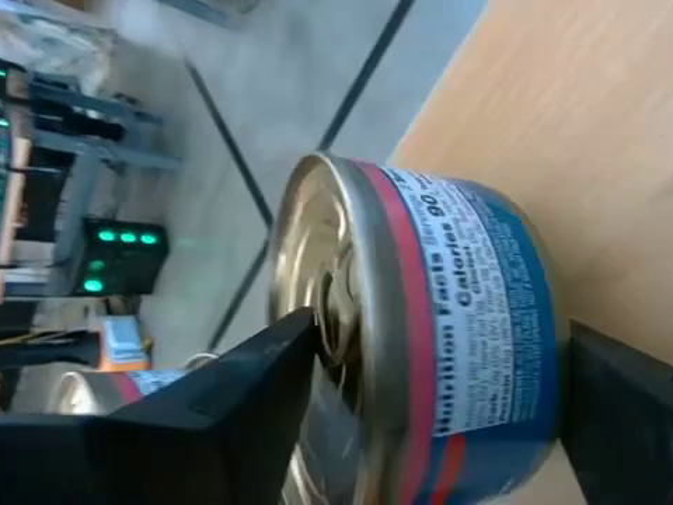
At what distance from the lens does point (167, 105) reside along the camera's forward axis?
3051mm

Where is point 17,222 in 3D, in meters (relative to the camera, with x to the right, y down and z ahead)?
(-1.839, -0.174, 2.799)

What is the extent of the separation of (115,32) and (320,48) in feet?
9.640

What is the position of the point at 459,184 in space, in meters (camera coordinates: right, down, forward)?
(0.028, -0.015, 0.101)

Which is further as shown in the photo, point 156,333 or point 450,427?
point 156,333

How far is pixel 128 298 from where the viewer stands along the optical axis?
10.820 ft

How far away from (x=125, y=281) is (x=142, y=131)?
0.960m

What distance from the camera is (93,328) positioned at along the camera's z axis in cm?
337.9

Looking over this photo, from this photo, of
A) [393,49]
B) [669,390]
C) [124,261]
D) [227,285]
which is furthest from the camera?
[124,261]

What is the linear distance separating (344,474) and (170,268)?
296.4 cm

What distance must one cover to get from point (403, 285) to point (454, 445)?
1.19 inches

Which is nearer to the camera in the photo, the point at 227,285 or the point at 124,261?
the point at 227,285

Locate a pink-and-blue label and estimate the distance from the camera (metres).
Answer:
[446, 323], 0.078 metres

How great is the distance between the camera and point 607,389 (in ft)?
0.241

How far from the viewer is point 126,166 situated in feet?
9.782

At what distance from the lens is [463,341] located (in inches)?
3.07

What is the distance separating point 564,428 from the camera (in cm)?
8.7

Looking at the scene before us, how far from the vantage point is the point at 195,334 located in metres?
2.572
